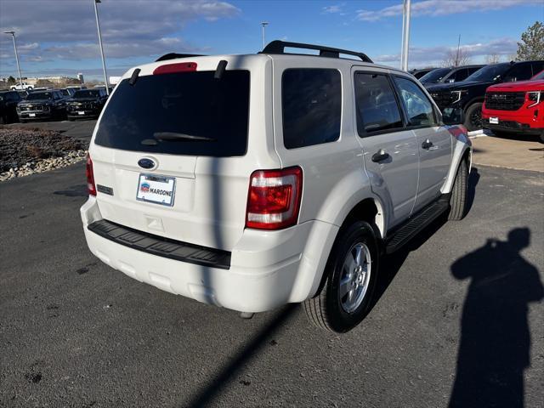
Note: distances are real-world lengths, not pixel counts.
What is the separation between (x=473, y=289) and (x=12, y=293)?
158 inches

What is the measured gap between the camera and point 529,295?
3.44 meters

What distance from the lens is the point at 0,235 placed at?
515cm

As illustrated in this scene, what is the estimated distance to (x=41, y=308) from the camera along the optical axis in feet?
11.3

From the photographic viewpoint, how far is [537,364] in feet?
8.51

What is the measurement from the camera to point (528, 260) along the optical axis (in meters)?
4.13

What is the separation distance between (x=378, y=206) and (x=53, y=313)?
8.86ft

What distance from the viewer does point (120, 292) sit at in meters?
3.66

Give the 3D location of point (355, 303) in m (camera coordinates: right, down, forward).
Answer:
(0.62, 0.74, 3.13)

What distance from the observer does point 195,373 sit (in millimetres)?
2627

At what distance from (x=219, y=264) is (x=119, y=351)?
1.09 meters

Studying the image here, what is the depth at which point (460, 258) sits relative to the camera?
13.9 ft

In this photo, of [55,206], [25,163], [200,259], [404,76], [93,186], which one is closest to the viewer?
[200,259]

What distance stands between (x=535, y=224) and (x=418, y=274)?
7.35ft

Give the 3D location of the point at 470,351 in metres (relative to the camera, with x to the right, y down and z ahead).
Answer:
(1.30, 0.97, 2.76)

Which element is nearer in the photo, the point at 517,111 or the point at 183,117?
the point at 183,117

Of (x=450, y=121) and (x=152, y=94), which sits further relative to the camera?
(x=450, y=121)

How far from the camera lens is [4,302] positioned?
3547 mm

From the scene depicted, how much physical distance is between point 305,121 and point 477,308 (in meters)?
2.04

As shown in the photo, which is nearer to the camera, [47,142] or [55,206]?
[55,206]

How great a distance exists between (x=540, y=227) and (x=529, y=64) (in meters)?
9.94

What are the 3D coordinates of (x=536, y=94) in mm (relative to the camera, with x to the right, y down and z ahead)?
(6250, -2578, 9922)

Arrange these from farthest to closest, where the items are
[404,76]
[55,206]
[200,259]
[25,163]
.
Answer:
[25,163] → [55,206] → [404,76] → [200,259]
